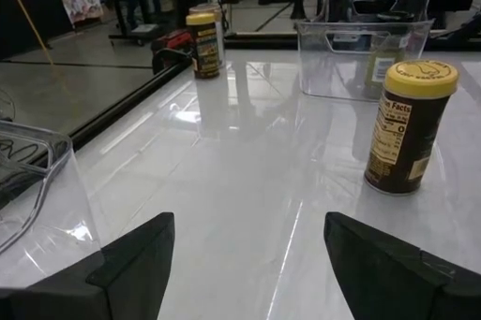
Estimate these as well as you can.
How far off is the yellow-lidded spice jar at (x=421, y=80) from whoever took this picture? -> Its depth is about 8.6 in.
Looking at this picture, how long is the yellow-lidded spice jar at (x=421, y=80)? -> It's about 4.5 in long.
